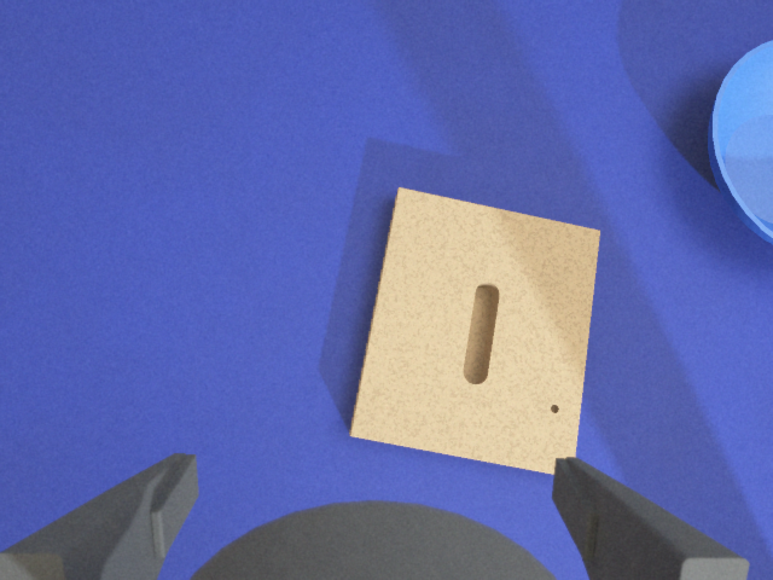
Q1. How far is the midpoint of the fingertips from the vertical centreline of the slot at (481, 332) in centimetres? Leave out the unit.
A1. 8.0

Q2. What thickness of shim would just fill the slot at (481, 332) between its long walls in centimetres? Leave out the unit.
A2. 1.3

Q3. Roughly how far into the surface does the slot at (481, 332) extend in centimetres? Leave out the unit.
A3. 1.4

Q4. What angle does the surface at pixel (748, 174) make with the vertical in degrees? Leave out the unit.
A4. 90

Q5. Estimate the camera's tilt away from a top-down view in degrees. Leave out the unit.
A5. 12

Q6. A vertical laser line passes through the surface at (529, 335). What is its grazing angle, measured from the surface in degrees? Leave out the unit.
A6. 90

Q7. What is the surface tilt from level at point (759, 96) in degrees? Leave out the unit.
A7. 39

